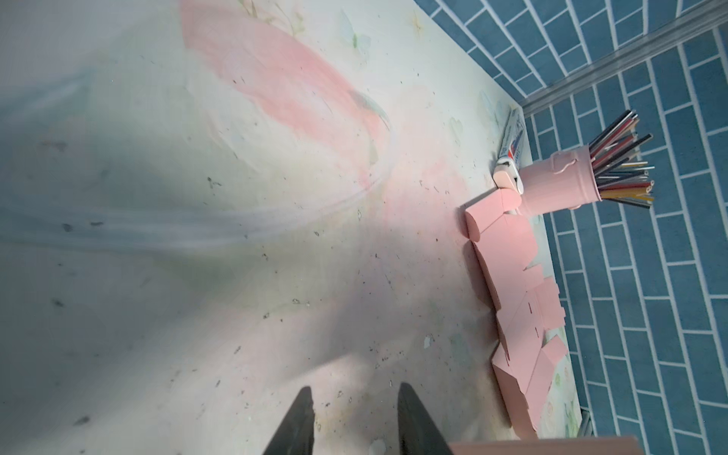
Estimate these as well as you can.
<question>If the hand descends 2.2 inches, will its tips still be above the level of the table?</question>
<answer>Yes.</answer>
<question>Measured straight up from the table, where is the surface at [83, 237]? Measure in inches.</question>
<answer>0.0 inches.</answer>
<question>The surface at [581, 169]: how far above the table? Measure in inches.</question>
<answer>4.2 inches.</answer>
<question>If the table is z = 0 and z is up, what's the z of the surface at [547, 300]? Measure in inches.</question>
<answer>0.6 inches.</answer>
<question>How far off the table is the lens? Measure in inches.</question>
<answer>6.3 inches.</answer>
